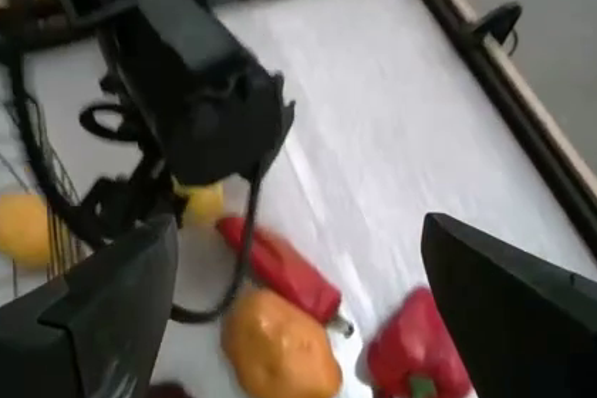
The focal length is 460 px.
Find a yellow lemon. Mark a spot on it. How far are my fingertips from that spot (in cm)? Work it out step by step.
Where the fingertips would meet: pixel (301, 237), depth ~ 10.9 cm
Yellow lemon: pixel (16, 216), depth ~ 37.3 cm
Ahead = object depth - fingertip depth = 37.3 - 10.9 = 26.4 cm
Right of the fingertips ~ -20.6 cm
Down from the fingertips ~ 2.9 cm
Total distance = sqrt(ahead**2 + right**2 + down**2) = sqrt(26.4**2 + (-20.6)**2 + 2.9**2) = 33.6 cm
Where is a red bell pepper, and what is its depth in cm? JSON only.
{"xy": [417, 368], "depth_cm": 29.4}
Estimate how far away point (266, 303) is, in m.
0.32
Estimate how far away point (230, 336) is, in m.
0.32
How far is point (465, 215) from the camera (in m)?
0.41
